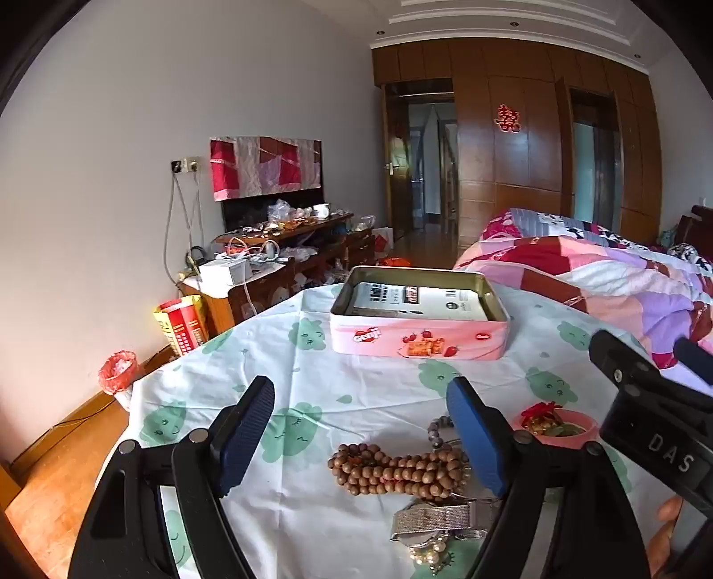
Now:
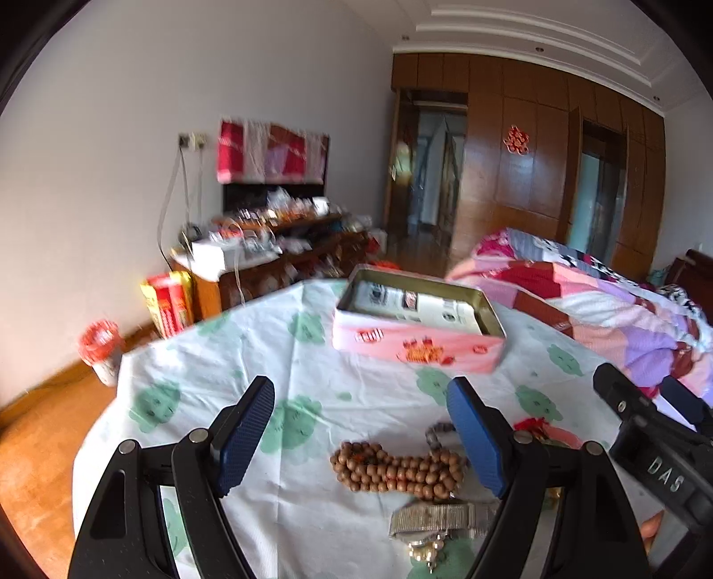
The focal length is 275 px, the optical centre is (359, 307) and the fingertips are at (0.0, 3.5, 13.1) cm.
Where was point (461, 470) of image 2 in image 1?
[461, 467]
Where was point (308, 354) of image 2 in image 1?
[309, 360]
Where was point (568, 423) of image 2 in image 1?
[584, 404]
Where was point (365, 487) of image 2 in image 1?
[365, 490]
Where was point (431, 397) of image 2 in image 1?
[434, 391]
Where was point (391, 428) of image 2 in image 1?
[393, 426]
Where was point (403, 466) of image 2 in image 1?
[400, 466]
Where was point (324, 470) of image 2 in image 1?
[325, 475]
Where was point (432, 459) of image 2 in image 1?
[430, 458]
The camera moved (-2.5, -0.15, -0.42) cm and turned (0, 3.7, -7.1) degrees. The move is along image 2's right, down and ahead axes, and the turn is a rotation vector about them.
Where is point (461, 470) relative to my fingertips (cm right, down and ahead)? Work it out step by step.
Same point in image 1: (461, 467)
Lens distortion: too large to triangulate
Estimated depth ~ 13.8 cm
Right of the camera ~ 6.3 cm
Down from the camera ~ 10.0 cm
From the fingertips = (right, down, depth) - fingertips = (6.3, 10.0, 13.8) - (0.0, 3.5, 13.1) = (6.3, 6.5, 0.7) cm
If I closed now, would that point be between the fingertips? no
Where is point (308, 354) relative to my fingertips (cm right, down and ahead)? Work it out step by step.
Same point in image 1: (309, 360)
Lens distortion: small
Without the rotation = (309, 360) rotated by (0, -3.7, 7.1) degrees = (284, 353)
Shift in x = 284 - 308 = -24 px
Pixels from centre = 284 - 359 = -75 px
Depth = (focal length * move right - pixels from centre * move ahead) / shift = (275 * (-2.5) - (-75) * (-0.42)) / (-24) = (-687.5 - 31.5) / (-24) = -719 / (-24) = 30.0 cm
Right of the camera = (x - centre x) * depth / focal length = (308 - 359) * 30.0 / 275 = -5.6 cm
Down from the camera = (y - centre y) * depth / focal length = (354 - 307) * 30.0 / 275 = 5.1 cm
From the fingertips = (right, down, depth) - fingertips = (-5.6, 5.1, 30.0) - (0.0, 3.5, 13.1) = (-5.6, 1.6, 16.9) cm
If I closed now, would that point be between the fingertips? no
